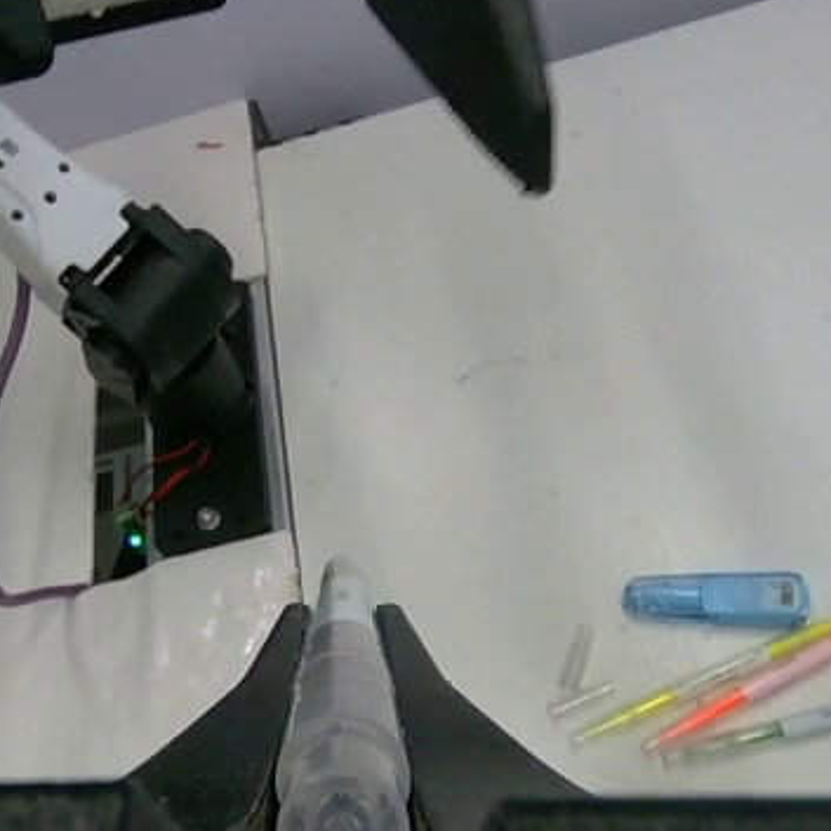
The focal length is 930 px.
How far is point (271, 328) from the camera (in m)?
0.622
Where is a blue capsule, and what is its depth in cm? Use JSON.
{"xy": [719, 599], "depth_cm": 44.6}
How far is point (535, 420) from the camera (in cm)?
53.6
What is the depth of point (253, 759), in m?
0.086
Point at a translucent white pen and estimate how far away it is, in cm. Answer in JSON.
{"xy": [344, 738], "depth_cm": 8.7}
